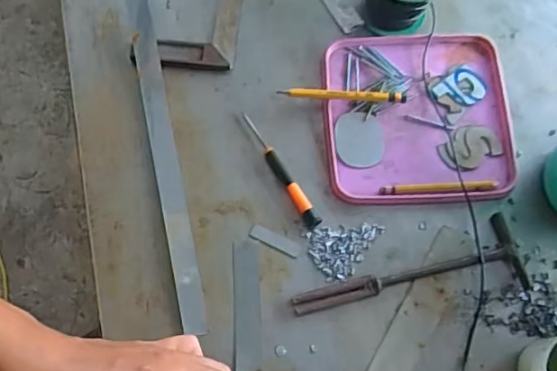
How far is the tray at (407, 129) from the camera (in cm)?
58.7
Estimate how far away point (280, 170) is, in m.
0.567
